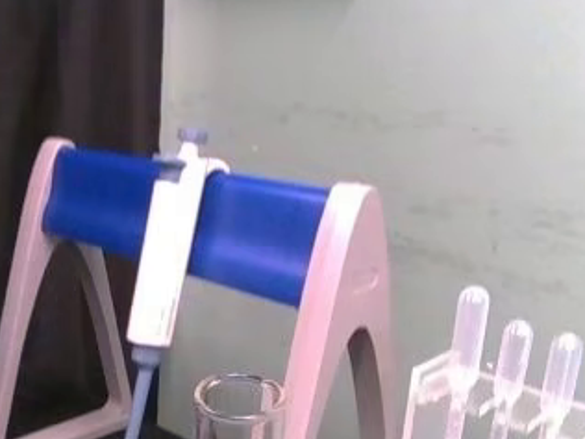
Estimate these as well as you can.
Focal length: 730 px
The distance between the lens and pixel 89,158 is 54.3 centimetres.
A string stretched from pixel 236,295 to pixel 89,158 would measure 48.7 centimetres.
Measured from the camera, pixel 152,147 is 98.9 centimetres away.
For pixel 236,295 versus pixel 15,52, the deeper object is pixel 236,295.
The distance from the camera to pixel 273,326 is 97.2 centimetres.
